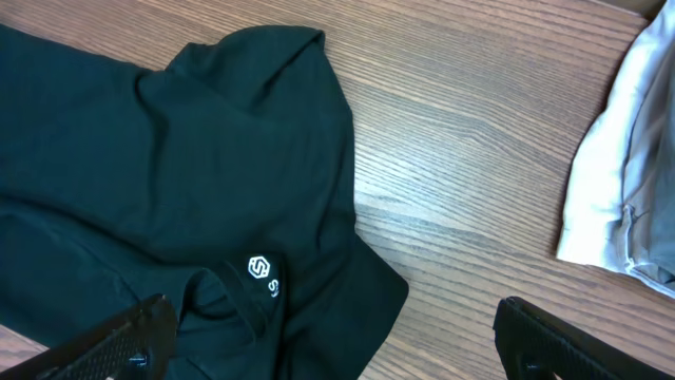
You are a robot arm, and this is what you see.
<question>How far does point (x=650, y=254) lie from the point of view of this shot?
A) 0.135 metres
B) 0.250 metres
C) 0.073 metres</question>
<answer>B</answer>
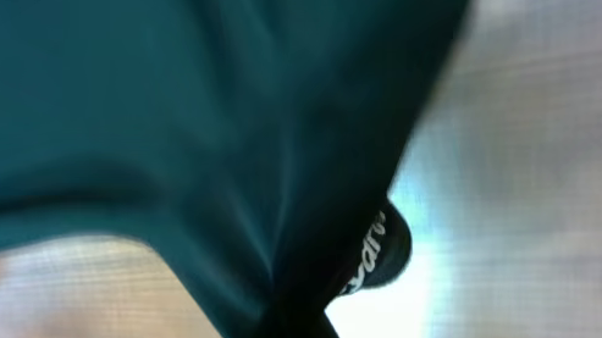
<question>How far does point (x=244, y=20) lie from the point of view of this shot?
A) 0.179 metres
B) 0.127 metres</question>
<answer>A</answer>
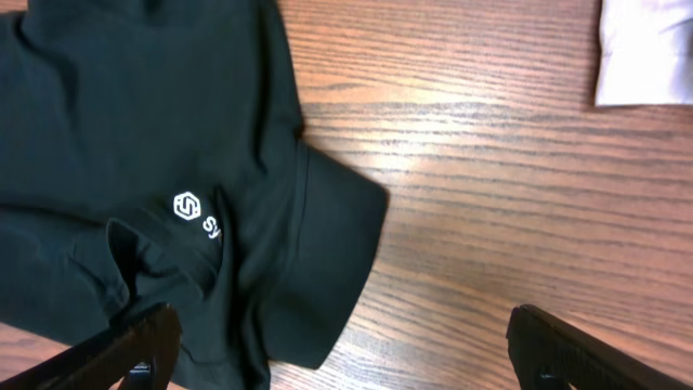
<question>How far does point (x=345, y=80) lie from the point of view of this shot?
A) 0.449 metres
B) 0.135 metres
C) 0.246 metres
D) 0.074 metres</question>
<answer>C</answer>
